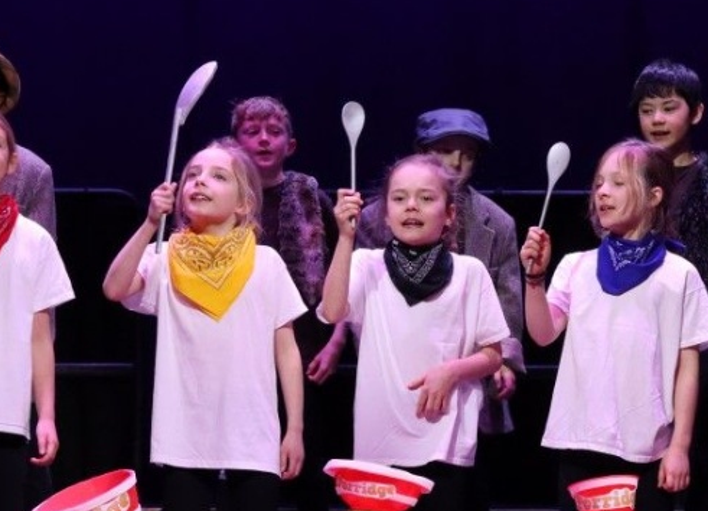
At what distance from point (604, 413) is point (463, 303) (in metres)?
0.50

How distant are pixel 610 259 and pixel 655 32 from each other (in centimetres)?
275

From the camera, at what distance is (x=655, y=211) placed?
8528 mm

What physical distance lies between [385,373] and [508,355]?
770 mm

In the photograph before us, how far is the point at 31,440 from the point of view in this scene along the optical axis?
8813 mm

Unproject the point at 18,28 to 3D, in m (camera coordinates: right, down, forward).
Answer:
(-1.06, -0.72, 11.14)

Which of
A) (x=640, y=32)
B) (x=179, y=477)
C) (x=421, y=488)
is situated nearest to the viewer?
(x=421, y=488)

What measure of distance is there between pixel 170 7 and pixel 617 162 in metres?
2.97

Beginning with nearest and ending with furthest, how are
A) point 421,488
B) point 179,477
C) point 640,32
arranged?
1. point 421,488
2. point 179,477
3. point 640,32

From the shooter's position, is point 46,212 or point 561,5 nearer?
point 46,212

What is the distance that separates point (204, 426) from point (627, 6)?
3.45 metres

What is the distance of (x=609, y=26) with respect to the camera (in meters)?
11.1

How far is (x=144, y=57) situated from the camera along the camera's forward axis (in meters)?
11.1

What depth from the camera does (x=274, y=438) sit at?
26.8ft

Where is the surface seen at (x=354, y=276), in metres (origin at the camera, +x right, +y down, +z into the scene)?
(0.00, 0.05, 8.62)

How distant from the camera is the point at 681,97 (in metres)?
9.22

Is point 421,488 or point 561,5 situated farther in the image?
point 561,5

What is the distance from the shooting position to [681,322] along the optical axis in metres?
8.41

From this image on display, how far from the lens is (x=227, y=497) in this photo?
8.44m

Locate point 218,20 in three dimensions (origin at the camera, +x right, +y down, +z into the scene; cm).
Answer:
(-43, -74, 1113)

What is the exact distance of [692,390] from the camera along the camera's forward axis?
27.4 feet

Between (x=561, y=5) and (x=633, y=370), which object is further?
(x=561, y=5)

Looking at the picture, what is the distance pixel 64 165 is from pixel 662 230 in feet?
10.2
